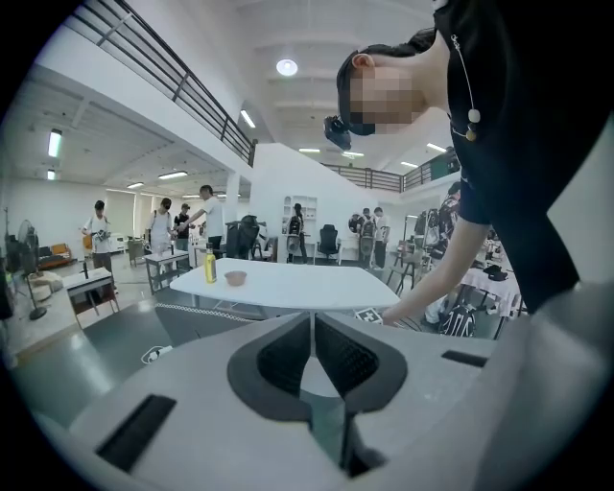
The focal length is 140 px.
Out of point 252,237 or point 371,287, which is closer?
point 371,287

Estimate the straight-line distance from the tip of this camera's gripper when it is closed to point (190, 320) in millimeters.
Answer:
464

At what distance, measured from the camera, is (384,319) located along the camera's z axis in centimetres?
42.8

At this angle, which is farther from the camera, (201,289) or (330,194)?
(330,194)

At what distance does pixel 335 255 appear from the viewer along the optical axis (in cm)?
380.0

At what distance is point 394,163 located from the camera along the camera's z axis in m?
6.178

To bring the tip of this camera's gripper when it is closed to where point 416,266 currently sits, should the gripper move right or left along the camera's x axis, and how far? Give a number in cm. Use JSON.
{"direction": "right", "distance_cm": 166.3}

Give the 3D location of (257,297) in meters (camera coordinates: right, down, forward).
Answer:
(-0.218, 0.241, 0.585)

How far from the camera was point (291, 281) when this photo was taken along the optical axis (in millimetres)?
812

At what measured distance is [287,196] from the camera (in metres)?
3.761

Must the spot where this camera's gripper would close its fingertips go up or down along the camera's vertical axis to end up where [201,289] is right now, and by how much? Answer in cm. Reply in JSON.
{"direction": "down", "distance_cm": 16.4}

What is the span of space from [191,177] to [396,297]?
5.590 meters

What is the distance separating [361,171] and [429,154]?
357.7cm

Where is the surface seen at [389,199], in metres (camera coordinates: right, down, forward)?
(3.115, -1.636, 5.026)

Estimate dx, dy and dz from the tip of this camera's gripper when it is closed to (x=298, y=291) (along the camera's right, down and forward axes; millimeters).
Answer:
(-54, 191, 590)

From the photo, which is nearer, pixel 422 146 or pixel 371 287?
pixel 371 287

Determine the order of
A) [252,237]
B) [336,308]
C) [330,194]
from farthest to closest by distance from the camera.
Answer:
[330,194]
[252,237]
[336,308]

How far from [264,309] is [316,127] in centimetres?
700.2

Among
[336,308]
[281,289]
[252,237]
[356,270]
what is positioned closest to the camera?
[336,308]

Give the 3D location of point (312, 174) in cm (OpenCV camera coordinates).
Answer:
(11.8, -189.1, 377.2)

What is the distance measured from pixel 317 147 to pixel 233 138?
16.321 ft

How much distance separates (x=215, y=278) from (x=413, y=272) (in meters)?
2.487

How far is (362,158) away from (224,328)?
336.89 inches

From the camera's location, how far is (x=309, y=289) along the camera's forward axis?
73.0cm

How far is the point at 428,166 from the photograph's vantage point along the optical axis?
362.7 centimetres

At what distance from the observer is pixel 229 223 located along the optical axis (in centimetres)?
279.6

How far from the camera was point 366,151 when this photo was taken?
20.358 ft
